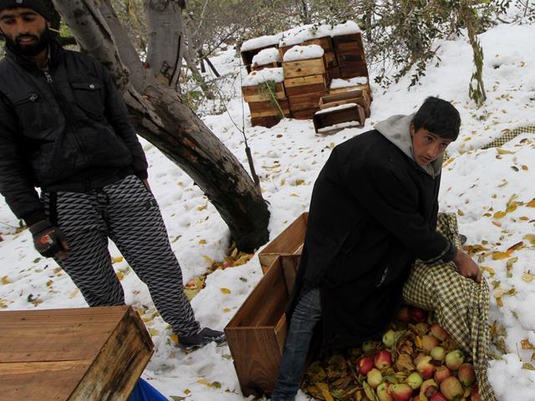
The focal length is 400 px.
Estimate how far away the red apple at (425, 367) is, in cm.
203.7
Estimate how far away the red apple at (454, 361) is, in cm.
199.7
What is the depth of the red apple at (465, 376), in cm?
194.2
